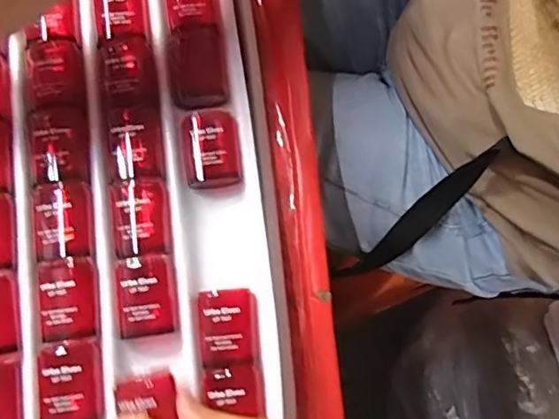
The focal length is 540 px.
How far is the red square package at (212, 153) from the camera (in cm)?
30.8
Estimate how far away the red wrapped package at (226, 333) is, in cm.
28.6
